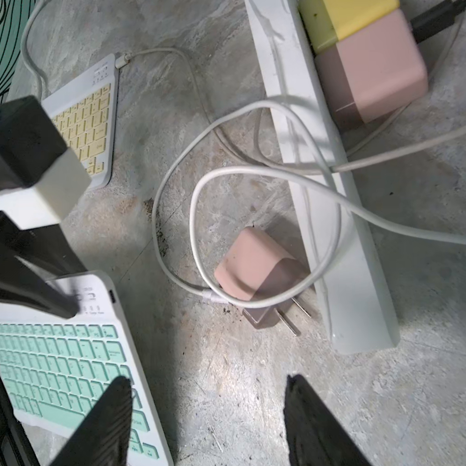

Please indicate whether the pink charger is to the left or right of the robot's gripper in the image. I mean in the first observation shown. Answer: right
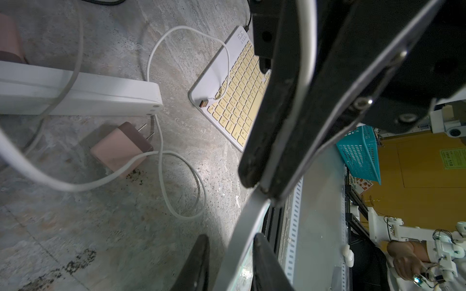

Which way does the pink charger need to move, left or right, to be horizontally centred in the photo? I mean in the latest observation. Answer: right
